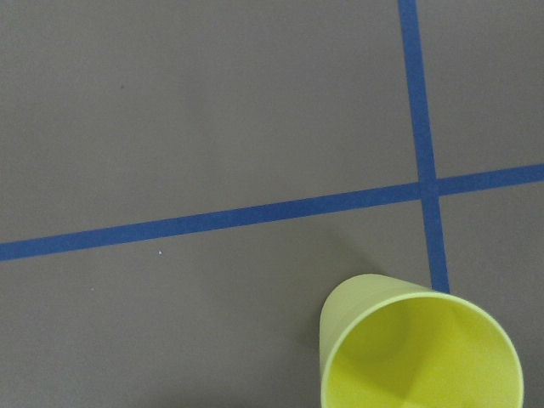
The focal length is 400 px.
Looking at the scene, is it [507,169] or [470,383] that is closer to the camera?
[470,383]

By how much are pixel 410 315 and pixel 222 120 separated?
15.2 centimetres

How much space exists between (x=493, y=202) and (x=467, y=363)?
9.4 cm

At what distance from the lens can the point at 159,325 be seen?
227 mm

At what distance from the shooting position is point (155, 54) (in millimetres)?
217

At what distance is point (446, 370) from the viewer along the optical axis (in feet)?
0.629

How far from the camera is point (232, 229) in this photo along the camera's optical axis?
0.735ft

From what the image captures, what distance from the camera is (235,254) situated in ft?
0.738

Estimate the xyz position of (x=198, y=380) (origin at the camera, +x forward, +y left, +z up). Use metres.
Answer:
(0.229, 0.043, -0.101)

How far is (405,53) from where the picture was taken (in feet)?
0.719

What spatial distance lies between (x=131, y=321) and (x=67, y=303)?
0.038 metres

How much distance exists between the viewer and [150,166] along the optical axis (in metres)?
0.221

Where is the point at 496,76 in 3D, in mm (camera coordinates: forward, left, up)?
(220, -125, 72)

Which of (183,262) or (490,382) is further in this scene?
(183,262)

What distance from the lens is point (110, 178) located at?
0.726 feet

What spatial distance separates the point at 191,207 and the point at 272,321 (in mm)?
80

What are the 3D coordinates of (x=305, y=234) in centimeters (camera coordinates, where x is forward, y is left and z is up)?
(22.5, -1.9, -1.6)

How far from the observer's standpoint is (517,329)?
23.0cm

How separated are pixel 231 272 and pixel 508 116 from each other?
7.06 inches

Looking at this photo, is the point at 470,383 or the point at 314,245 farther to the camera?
the point at 314,245

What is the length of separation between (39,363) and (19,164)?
115mm
